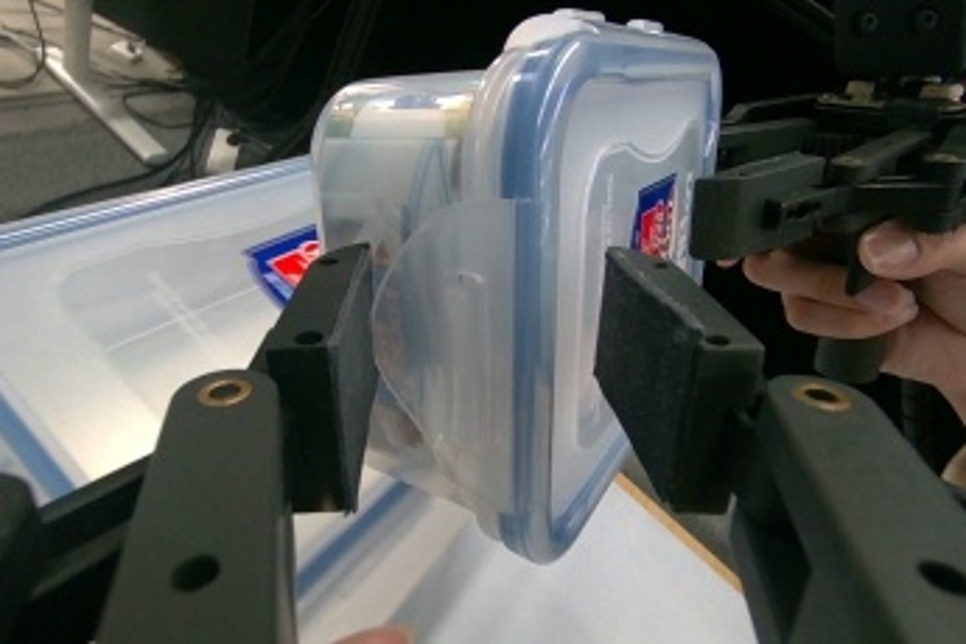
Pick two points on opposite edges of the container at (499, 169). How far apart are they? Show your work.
True size ~ 10.3 cm
Edge pixels: (467, 507), (530, 21)
Size in the image = sqrt((530 - 467)**2 + (507 - 21)**2) = 490 px
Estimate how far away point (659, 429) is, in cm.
9.0
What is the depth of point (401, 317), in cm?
12.9
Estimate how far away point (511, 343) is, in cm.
10.8
